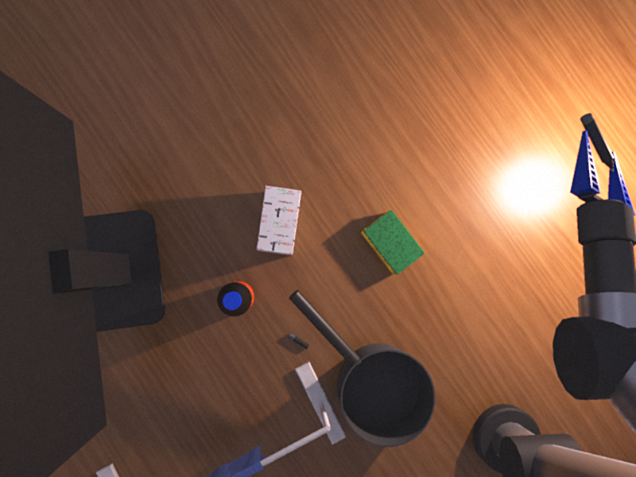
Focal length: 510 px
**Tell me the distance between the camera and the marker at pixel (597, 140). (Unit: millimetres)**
670

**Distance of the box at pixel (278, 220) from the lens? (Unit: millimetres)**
920

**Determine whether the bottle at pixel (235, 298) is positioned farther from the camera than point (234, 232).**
No.

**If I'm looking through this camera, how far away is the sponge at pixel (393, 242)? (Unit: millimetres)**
970

